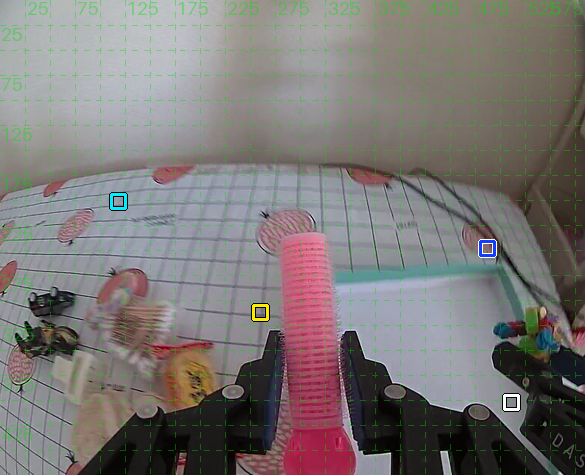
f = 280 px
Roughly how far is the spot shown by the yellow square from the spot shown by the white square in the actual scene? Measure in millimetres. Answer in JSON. {"value_mm": 258}
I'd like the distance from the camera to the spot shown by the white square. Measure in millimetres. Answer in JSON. {"value_mm": 168}
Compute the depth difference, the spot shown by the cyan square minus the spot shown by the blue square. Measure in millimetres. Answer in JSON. {"value_mm": 64}
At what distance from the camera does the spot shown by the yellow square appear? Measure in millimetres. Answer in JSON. {"value_mm": 244}
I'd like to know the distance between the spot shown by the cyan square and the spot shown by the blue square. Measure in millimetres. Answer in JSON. {"value_mm": 501}
